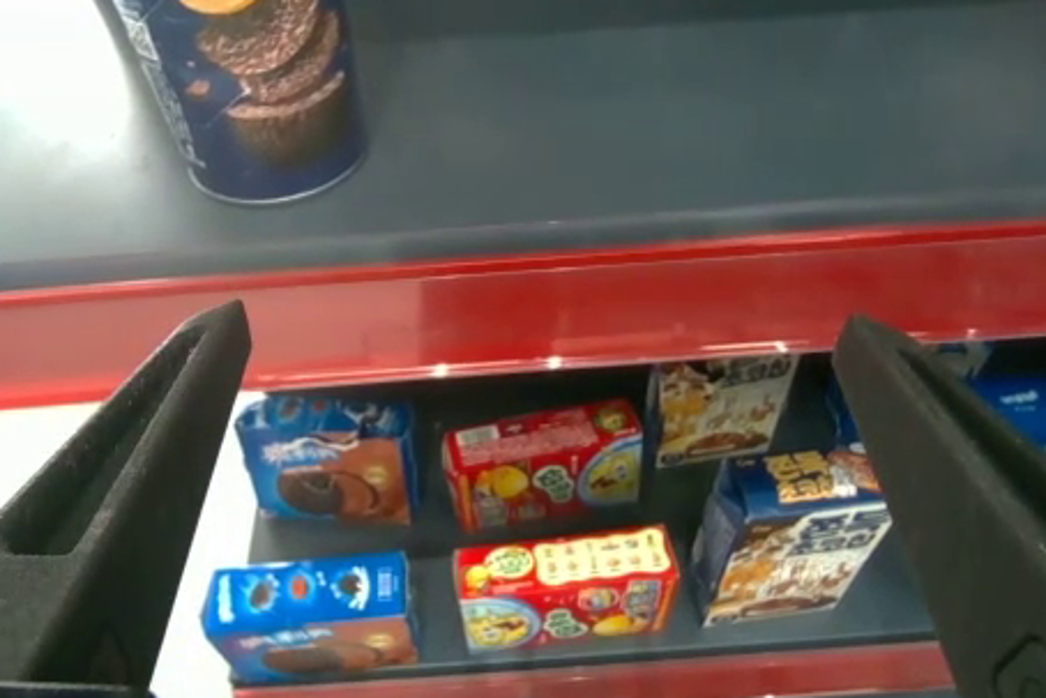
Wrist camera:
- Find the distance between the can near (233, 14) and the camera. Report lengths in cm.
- 20.5 cm
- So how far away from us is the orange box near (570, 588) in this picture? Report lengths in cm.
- 49.8 cm
